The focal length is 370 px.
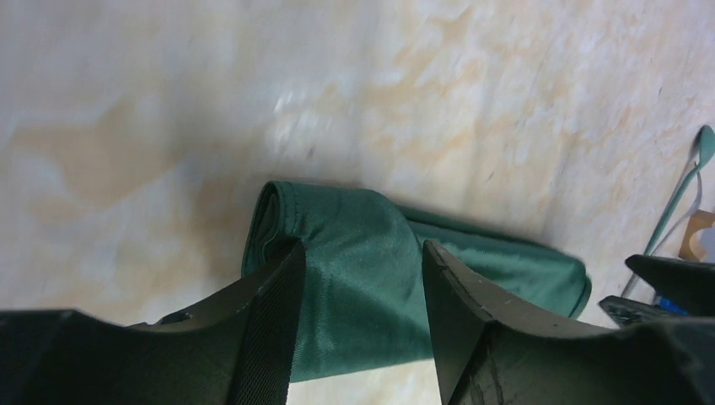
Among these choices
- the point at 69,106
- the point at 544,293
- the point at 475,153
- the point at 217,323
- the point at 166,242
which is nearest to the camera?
the point at 217,323

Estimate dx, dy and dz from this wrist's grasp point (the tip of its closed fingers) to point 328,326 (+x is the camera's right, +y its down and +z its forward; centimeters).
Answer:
(-1.6, 3.6, 1.4)

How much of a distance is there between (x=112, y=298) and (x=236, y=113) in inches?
3.02

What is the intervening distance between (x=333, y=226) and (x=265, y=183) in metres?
0.032

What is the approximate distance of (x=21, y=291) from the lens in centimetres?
11.0

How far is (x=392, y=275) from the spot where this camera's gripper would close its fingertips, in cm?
3.1

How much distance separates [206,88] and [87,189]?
0.157 ft

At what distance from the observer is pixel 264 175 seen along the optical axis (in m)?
0.140

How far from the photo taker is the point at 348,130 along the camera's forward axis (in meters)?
0.155

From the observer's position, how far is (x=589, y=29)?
22.7 centimetres

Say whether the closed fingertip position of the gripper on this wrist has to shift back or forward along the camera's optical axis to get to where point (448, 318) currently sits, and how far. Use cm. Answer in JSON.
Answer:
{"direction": "back", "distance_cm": 4.5}

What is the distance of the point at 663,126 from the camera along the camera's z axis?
348 millimetres

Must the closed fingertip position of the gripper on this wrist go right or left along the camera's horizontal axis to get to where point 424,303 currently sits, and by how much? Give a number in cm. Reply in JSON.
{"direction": "right", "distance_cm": 3.3}

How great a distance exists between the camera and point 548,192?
0.871ft

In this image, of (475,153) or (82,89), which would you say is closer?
(82,89)

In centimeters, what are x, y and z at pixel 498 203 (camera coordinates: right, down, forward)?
(8.7, 0.1, 23.5)

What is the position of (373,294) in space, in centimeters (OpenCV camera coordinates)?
(0.5, 4.3, 17.1)

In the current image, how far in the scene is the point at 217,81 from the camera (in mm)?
120

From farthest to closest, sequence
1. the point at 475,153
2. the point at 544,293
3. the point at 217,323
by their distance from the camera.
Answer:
1. the point at 544,293
2. the point at 475,153
3. the point at 217,323

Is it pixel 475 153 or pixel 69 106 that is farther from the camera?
pixel 475 153

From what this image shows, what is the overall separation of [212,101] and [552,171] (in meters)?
0.232

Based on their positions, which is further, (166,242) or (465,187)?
(465,187)

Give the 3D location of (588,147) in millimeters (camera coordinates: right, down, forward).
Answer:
(172, -42, 276)

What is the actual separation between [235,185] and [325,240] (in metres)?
0.040

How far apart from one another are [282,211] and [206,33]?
0.207 feet

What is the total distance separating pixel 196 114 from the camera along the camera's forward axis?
0.120 m

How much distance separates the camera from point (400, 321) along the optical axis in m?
0.189
